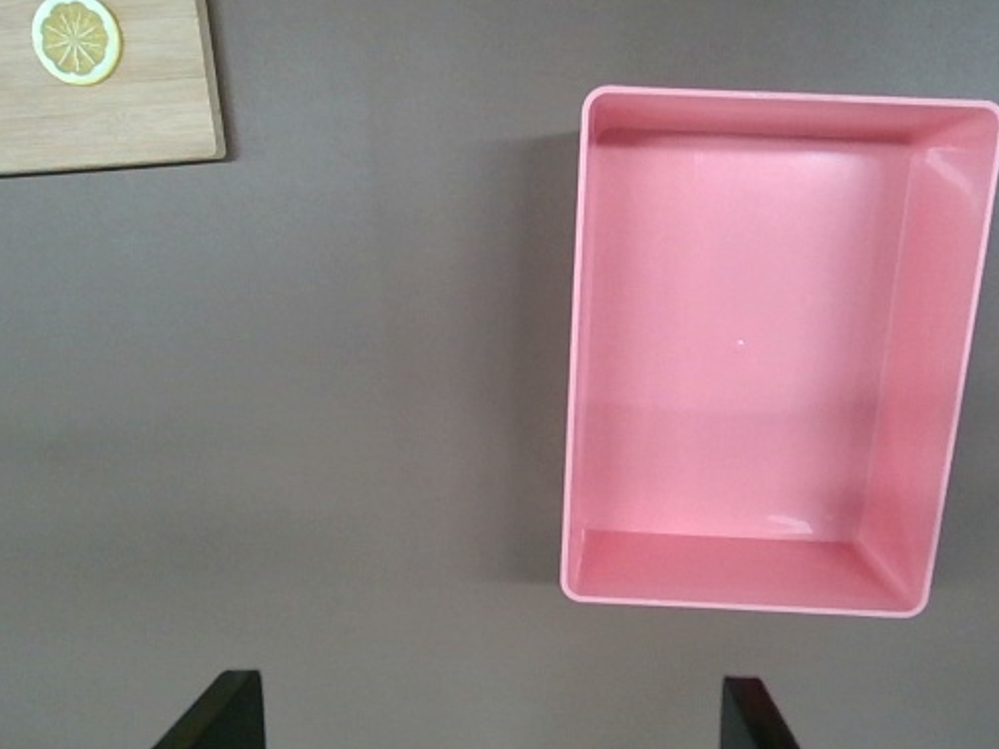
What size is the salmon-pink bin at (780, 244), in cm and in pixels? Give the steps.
Physical span ≈ 32.2 cm
Edges: (770, 609), (794, 96)
Span in pixels = sqrt((794 - 770)^2 + (609 - 96)^2) = 514 px
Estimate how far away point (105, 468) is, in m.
0.61
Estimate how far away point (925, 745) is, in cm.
64.0
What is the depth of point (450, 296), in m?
0.57
